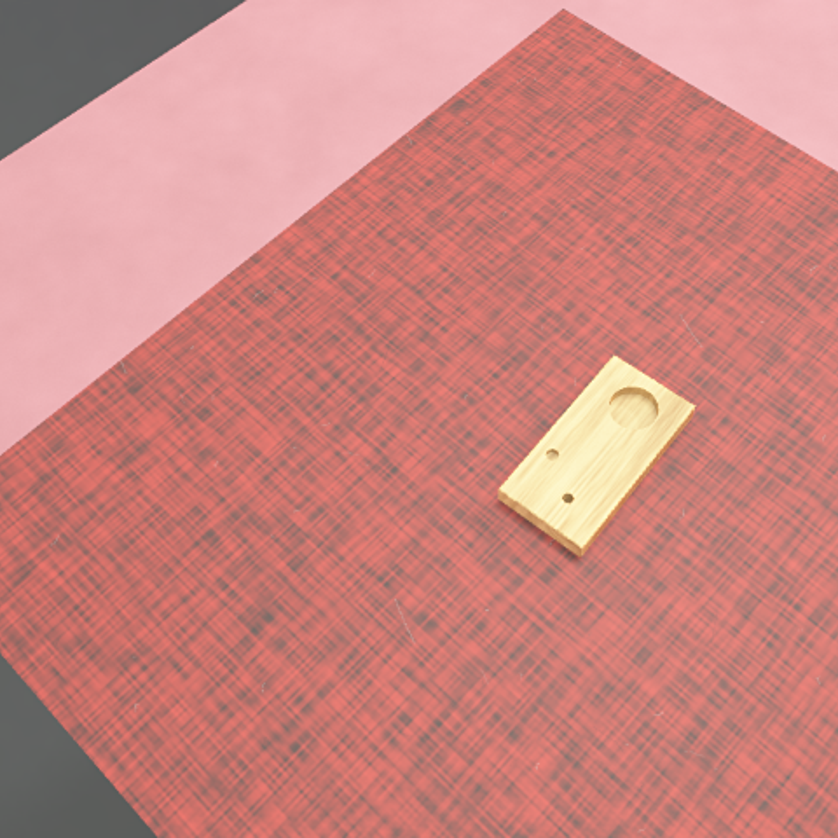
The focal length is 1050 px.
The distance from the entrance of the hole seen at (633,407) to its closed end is 0.6 cm.
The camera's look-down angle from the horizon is 61°.
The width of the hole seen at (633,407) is 2.2 cm.
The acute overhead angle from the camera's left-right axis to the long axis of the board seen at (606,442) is 50°.
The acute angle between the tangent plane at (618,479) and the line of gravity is 90°.
